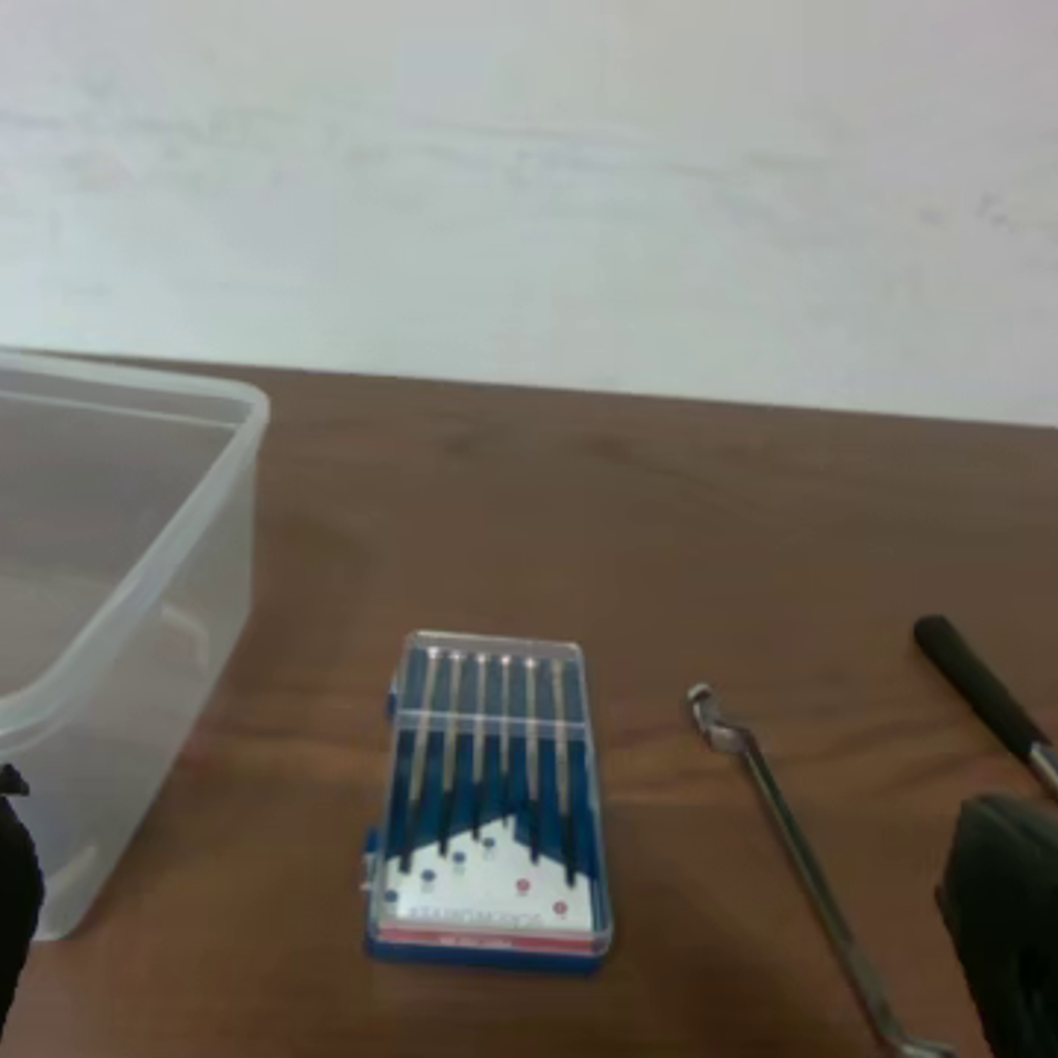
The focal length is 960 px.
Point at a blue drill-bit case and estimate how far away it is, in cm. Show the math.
Position in the image: (486, 868)
Endpoints: (389, 794), (598, 807)
Apparent size = √((598 − 389)² + (807 − 794)²) = 209 px
Real size ≈ 6.9 cm
Distance = focal length × real size ÷ apparent size = 960 × 6.9 ÷ 209 = 31.7 cm
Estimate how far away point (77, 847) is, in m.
0.260
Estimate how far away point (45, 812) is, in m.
0.241
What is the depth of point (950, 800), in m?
0.345
